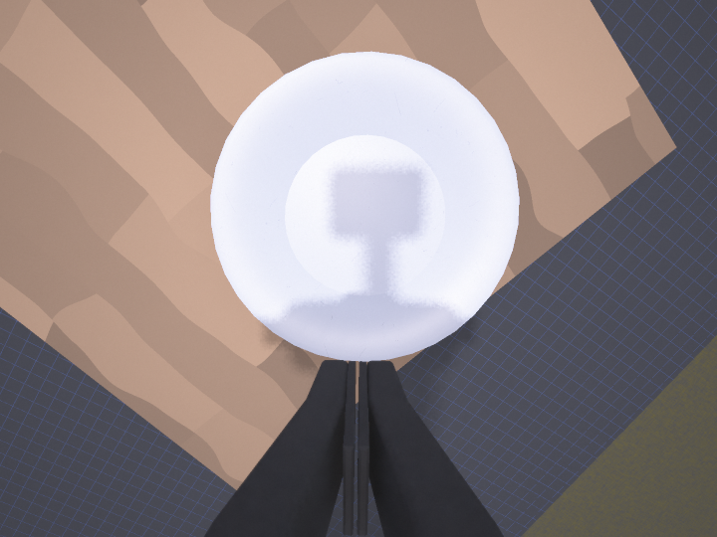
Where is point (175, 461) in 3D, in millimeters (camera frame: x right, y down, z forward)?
(-112, 118, 224)

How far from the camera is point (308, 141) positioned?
0.561 ft

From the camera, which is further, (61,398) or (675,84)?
(61,398)

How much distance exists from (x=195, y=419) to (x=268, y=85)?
0.19m

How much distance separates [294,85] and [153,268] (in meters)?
0.12

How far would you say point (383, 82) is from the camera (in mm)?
160

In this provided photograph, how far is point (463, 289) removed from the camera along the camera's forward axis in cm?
18.8

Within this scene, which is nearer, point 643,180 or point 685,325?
point 643,180

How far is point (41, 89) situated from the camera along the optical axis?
0.17 metres

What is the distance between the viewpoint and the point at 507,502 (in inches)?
9.65

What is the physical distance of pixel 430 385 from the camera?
0.22 meters

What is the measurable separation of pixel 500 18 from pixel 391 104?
6.4 cm

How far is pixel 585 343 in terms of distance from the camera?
216mm

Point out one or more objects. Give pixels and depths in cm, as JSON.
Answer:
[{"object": "plate", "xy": [364, 206], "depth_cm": 18.3}]

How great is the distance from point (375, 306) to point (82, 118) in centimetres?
16.6

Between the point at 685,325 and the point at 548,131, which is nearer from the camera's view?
the point at 548,131

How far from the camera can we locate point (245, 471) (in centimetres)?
22.7

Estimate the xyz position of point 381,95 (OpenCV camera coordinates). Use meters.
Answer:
(0.010, -0.077, 0.163)
